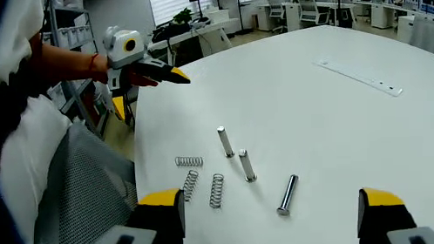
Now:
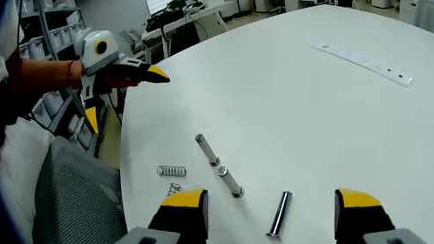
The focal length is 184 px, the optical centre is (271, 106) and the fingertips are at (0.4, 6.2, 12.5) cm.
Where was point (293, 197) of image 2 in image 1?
[299, 179]
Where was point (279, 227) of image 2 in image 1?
[287, 204]
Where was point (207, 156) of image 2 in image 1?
[225, 148]
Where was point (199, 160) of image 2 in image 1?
[214, 153]
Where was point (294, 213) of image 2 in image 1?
[301, 192]
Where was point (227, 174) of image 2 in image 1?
[247, 155]
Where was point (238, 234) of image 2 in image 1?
[252, 211]
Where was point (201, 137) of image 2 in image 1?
[222, 128]
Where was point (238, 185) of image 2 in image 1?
[252, 171]
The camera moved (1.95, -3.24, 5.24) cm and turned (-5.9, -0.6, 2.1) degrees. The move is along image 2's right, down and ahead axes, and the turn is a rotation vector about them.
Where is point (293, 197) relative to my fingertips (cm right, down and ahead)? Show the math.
In image 1: (299, 179)
Lens distortion: too large to triangulate
Depth ≈ 20.0 cm
Right of the camera ≈ 2.6 cm
Down from the camera ≈ 10.9 cm
From the fingertips = (right, down, depth) - fingertips = (2.6, 10.9, 20.0) - (0.4, 6.2, 12.5) = (2.2, 4.7, 7.5) cm
Is that point where the fingertips would close? no
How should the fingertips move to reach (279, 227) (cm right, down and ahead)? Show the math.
In image 1: (287, 204)
Lens distortion: too large to triangulate
Depth ≈ 16.5 cm
Right of the camera ≈ 0.8 cm
Down from the camera ≈ 13.0 cm
From the fingertips = (right, down, depth) - fingertips = (0.8, 13.0, 16.5) - (0.4, 6.2, 12.5) = (0.4, 6.8, 4.0) cm
Is that point where the fingertips would close? no
